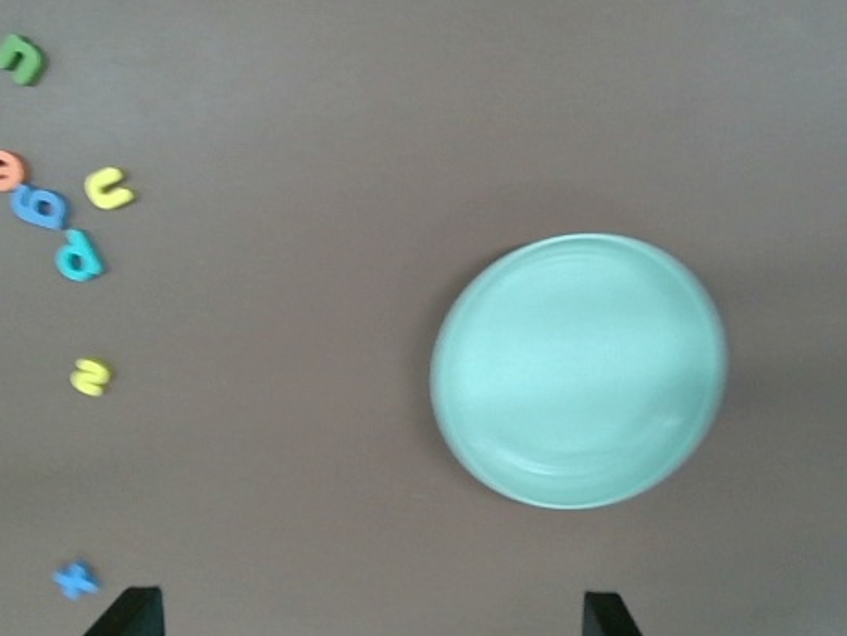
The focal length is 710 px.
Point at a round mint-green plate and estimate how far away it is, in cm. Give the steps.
Pixel: (579, 359)
Endpoints: (432, 371), (724, 371)
Span in pixels = 724 - 432 = 292 px
Actual span ≈ 20.3 cm
Distance = focal length * actual span / span in pixels = 710 * 20.3 / 292 = 49.4 cm
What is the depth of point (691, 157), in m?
0.47
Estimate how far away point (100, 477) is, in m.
0.53
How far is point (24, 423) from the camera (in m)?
0.51
